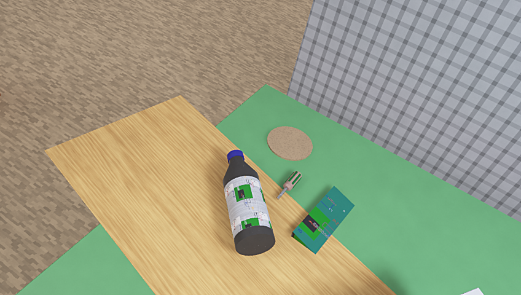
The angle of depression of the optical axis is 45 deg.
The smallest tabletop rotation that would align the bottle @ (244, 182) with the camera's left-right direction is 78 deg.
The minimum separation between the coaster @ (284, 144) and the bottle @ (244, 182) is 0.083 meters.
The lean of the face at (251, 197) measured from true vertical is 87 deg.
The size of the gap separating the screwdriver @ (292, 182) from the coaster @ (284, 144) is 0.038 meters.
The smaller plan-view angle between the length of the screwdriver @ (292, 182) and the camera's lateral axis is 57 deg.
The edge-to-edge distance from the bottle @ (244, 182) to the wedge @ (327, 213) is 0.043 meters.
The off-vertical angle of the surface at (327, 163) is 90 deg.
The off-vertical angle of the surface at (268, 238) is 0 deg.
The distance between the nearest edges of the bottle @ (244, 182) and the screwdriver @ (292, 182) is 0.035 meters.
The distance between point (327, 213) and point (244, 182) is 0.166 meters.
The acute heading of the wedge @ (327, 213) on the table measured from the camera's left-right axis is 53 deg.
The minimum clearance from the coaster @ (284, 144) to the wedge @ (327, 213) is 0.087 meters.
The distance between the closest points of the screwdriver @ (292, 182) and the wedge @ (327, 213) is 0.054 meters.
